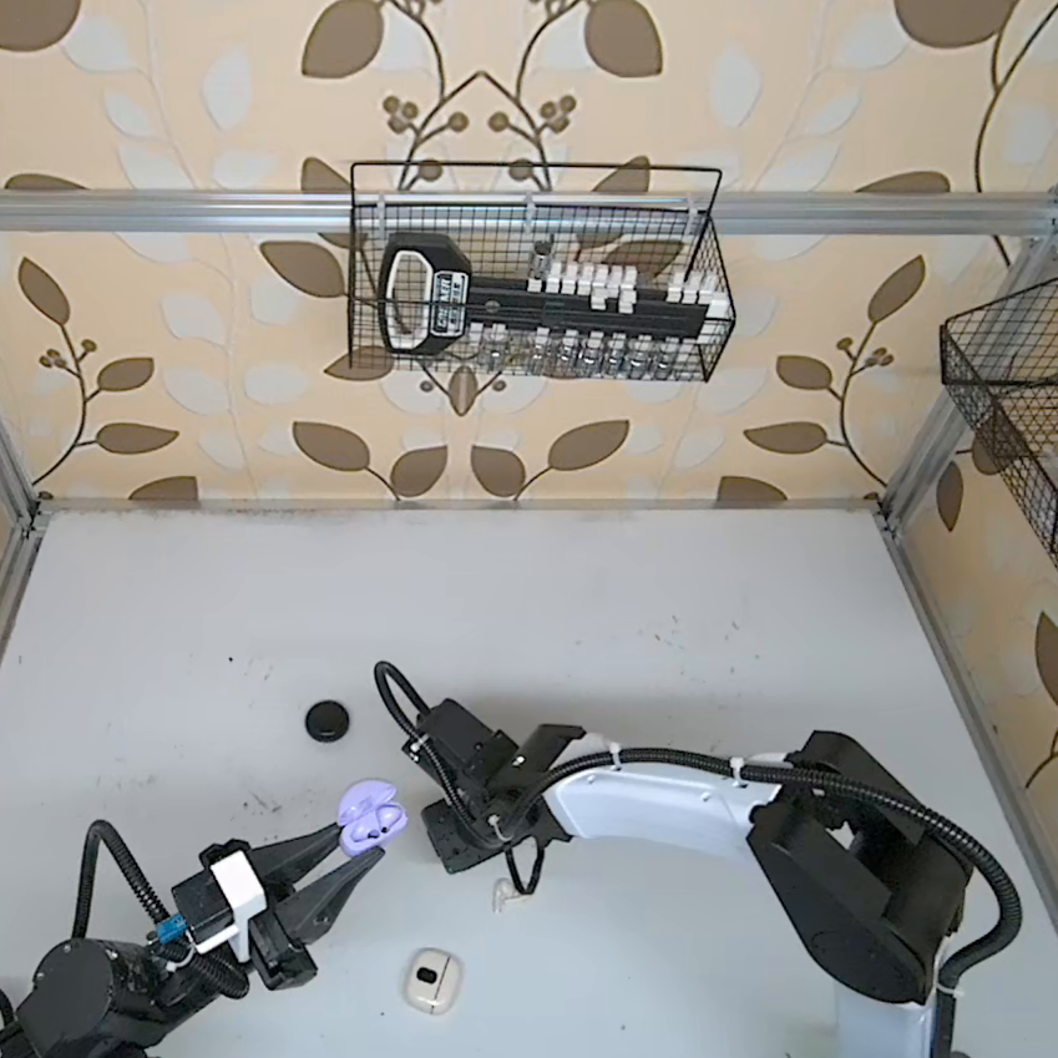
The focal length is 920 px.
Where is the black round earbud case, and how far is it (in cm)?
(327, 720), 101.0 cm
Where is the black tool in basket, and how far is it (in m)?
(429, 300), 0.853 m
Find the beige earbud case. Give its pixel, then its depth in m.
(433, 982), 0.819 m
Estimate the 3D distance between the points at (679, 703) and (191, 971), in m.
0.665
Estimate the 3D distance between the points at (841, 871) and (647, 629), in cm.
60.7
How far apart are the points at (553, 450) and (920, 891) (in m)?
0.783
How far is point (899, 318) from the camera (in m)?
1.037
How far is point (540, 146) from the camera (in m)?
0.899
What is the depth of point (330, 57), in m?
0.835
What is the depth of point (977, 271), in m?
0.998
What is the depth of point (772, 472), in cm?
122.3
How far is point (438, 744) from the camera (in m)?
0.733
